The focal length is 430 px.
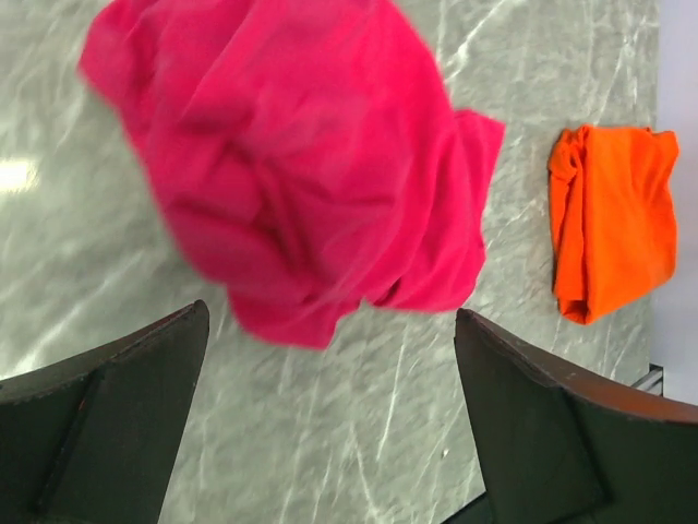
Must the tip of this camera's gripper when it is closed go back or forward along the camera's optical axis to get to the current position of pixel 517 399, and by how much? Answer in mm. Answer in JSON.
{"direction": "back", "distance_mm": 55}

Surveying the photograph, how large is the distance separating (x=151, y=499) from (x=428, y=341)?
0.967 ft

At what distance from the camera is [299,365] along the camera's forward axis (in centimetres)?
31.0

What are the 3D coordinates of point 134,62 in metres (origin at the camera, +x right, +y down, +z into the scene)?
(-0.107, -0.102, 0.213)

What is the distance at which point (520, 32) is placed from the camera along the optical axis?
39.9 centimetres

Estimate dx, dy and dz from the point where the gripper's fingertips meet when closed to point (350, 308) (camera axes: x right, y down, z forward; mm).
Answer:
(8, 12, 147)

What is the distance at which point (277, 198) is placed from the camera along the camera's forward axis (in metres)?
0.212

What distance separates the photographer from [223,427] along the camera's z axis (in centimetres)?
28.4

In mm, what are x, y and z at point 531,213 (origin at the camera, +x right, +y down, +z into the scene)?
(190, -53, 438)

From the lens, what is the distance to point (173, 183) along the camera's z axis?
202 mm

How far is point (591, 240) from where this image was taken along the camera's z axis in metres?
0.437

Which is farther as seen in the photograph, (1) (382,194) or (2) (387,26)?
(2) (387,26)

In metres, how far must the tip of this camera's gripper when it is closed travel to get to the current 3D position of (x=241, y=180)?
0.092

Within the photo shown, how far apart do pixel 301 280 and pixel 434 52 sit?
9.13 inches

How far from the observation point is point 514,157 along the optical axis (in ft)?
1.355

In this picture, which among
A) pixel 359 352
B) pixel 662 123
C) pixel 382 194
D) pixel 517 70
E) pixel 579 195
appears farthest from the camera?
pixel 662 123

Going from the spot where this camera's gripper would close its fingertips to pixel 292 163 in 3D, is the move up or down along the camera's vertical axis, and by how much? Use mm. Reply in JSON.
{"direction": "up", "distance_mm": 67}

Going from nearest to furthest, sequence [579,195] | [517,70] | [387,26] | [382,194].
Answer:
[382,194] → [387,26] → [517,70] → [579,195]

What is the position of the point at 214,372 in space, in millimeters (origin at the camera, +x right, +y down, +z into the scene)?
(-86, 70, 276)

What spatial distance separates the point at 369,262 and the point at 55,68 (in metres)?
0.192

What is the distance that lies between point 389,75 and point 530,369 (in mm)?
235

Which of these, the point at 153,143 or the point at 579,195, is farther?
the point at 579,195

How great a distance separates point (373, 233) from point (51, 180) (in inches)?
6.73

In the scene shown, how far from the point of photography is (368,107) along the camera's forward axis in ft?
0.795

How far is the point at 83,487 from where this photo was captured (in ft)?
0.264

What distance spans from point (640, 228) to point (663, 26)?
28.2cm
